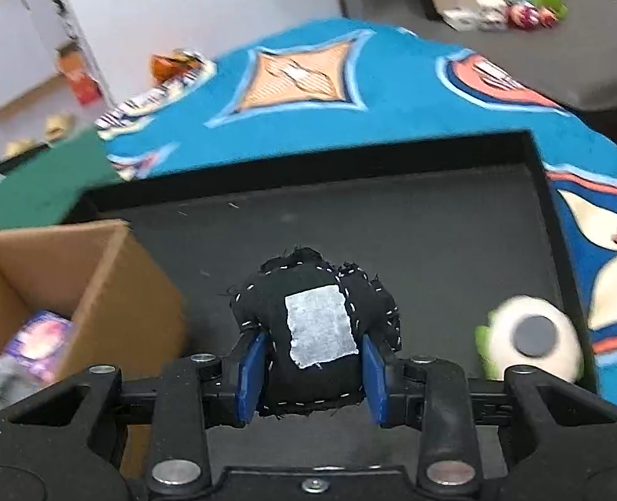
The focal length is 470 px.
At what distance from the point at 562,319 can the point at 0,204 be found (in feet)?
2.178

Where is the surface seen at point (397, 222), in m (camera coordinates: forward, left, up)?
(0.328, -0.063, 0.020)

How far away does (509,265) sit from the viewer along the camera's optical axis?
27.6cm

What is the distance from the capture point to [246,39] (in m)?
1.552

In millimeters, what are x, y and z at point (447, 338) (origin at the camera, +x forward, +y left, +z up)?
(256, -79, -51)

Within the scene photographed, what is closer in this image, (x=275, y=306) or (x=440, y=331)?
(x=275, y=306)

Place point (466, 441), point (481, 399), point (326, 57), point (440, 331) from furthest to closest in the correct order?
point (326, 57), point (440, 331), point (481, 399), point (466, 441)

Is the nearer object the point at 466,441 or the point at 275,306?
the point at 466,441

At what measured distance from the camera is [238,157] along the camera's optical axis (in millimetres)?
458

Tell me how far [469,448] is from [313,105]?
463 mm

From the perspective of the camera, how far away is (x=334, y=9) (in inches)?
64.13

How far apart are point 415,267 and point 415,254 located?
1.1 centimetres

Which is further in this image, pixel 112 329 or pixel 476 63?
pixel 476 63

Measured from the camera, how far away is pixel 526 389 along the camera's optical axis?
8.1cm

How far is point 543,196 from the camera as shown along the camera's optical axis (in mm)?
285

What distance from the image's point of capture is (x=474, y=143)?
1.065ft

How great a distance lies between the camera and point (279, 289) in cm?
13.2

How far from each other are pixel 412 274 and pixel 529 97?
0.232 metres

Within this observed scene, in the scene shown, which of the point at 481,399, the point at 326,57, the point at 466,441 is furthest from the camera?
the point at 326,57

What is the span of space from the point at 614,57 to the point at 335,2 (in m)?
1.376

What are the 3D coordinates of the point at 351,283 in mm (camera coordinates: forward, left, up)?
(129, -12, -9)

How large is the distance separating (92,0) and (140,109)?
1.020m

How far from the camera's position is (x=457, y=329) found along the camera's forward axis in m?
0.258
